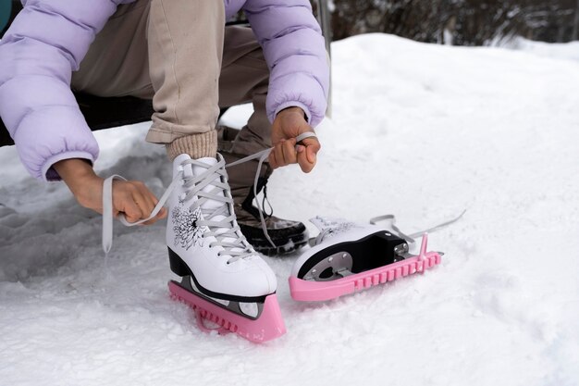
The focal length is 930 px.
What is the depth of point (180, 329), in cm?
142.7
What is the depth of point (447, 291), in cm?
149.3
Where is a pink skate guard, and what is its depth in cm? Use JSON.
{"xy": [362, 277], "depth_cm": 148.0}
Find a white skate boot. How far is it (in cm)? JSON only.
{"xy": [216, 255], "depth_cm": 141.9}
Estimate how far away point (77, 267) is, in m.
1.700
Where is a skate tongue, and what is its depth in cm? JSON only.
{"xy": [213, 191], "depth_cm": 145.9}
